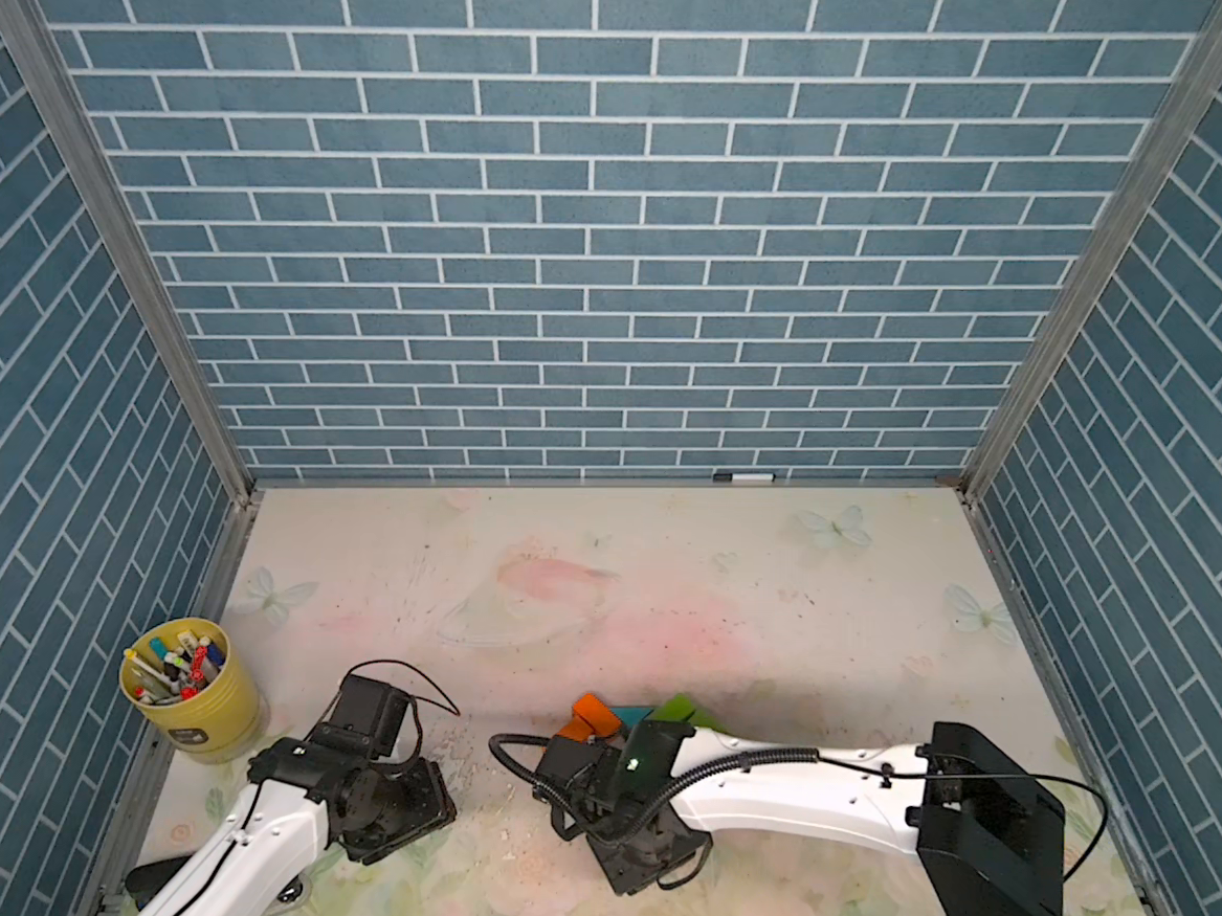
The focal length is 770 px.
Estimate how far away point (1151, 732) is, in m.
0.897
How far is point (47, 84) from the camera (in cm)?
79.6
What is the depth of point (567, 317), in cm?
103.9
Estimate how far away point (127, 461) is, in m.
0.974
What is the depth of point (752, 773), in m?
0.542
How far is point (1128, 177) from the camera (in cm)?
89.3
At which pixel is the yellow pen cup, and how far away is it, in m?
(185, 677), 0.900 m
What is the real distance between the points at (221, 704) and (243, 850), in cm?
37.5
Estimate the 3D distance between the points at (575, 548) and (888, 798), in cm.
71.4
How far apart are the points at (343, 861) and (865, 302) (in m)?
0.948
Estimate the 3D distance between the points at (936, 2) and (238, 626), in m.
1.091
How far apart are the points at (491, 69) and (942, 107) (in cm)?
49.2
